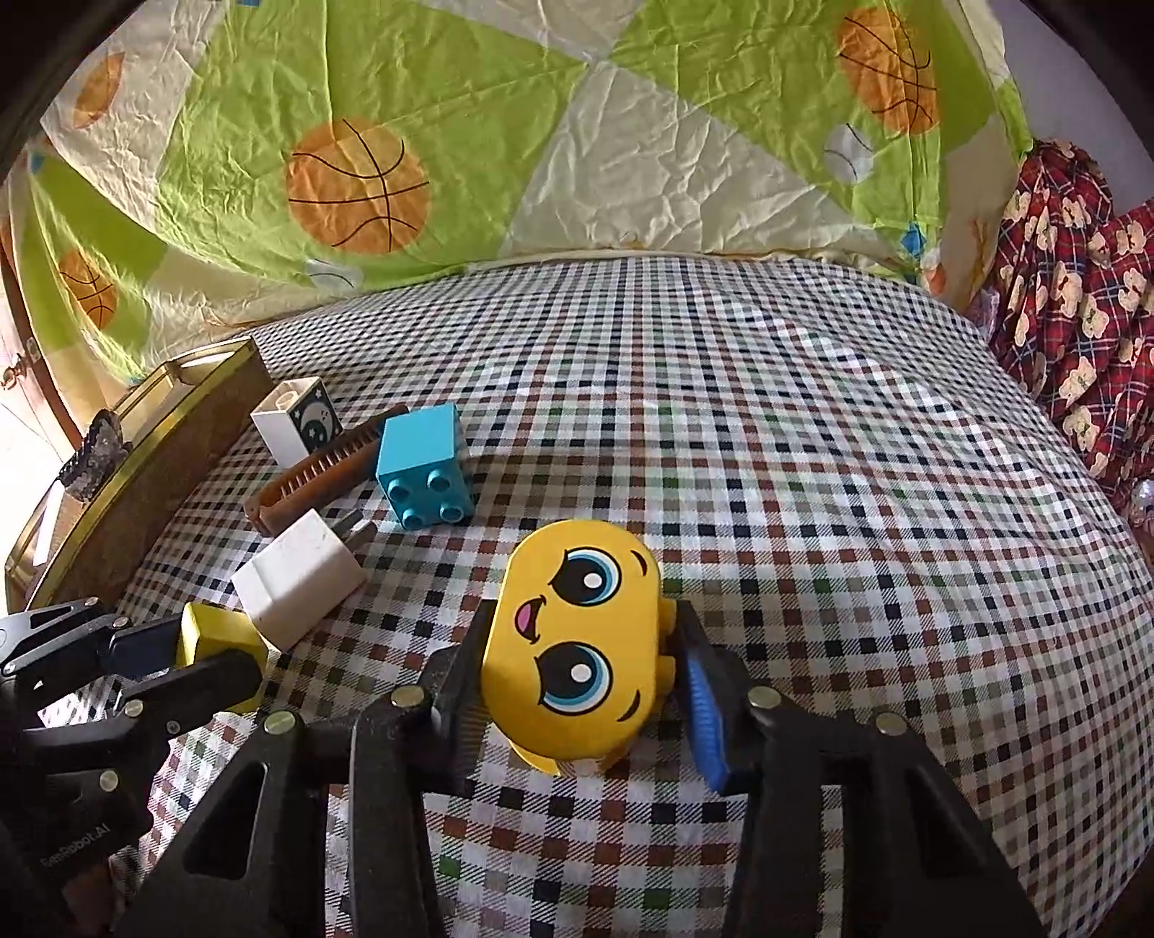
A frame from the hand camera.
If someone wrongly assumed the blue toy cube at pixel (423,444) and the yellow face block at pixel (575,636) were equally far from the camera, would they overestimate or underestimate how big the blue toy cube at pixel (423,444) is compared with the yellow face block at pixel (575,636)? underestimate
If the image were rotated a full 360 degrees, which side would the small white box at pixel (298,418) be on, left or right? left
Is a right pan the correct fix for the small white box at pixel (298,418) being off-centre? no
Would the yellow face block at pixel (575,636) need a longer hook than the brown comb at pixel (342,464) to pull it in to the camera? no
Trimming one side off the image so that the brown comb at pixel (342,464) is cut out, which side goes, the left or right? left
